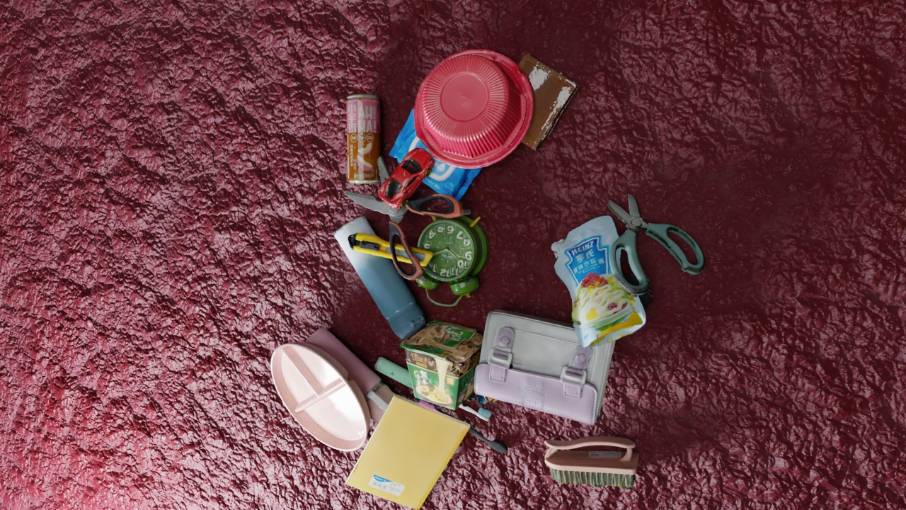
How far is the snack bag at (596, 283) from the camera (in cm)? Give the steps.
Opposite edges: (578, 226), (618, 339)
True size parallel to the image plane ≈ 18.0 cm
Size in the image = √((618 − 578)² + (339 − 226)²) = 120 px
Focal length ≈ 650 px
Depth = focal length × true size ÷ size in the image = 650 × 18.0 ÷ 120 = 97.5 cm
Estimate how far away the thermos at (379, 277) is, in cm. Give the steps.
Opposite edges: (347, 222), (414, 332)
True size parallel to the image plane ≈ 22.3 cm
Size in the image = √((414 − 347)² + (332 − 222)²) = 129 px
Depth = focal length × true size ÷ size in the image = 650 × 22.3 ÷ 129 = 112.4 cm
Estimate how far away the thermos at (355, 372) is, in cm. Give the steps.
Opposite edges: (318, 329), (384, 411)
True size parallel to the image plane ≈ 18.7 cm
Size in the image = √((384 − 318)² + (411 − 329)²) = 105 px
Depth = focal length × true size ÷ size in the image = 650 × 18.7 ÷ 105 = 115.8 cm
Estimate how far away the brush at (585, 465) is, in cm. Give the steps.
Opposite edges: (544, 458), (638, 464)
True size parallel to the image plane ≈ 15.0 cm
Size in the image = √((638 − 544)² + (464 − 458)²) = 94 px
Depth = focal length × true size ÷ size in the image = 650 × 15.0 ÷ 94 = 103.7 cm
